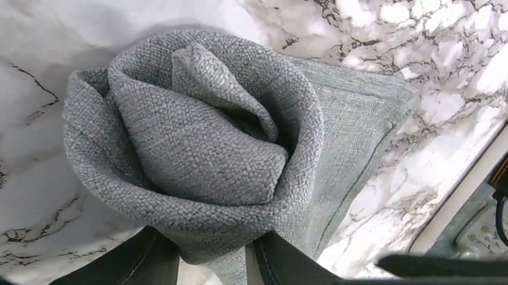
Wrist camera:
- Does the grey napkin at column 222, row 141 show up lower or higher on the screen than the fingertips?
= Higher
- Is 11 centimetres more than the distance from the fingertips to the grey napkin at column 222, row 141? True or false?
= True
